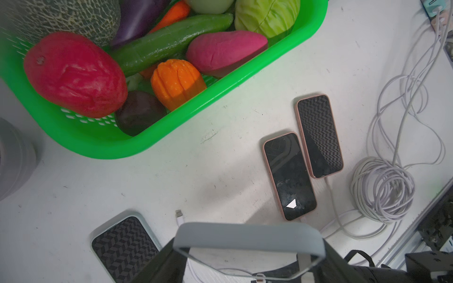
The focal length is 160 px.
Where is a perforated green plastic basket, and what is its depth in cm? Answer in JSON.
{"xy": [93, 138], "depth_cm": 16.9}
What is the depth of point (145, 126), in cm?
20.4
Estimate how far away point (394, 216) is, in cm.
32.5
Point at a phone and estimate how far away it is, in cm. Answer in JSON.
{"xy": [282, 150], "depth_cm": 29.8}
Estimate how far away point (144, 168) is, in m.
0.262
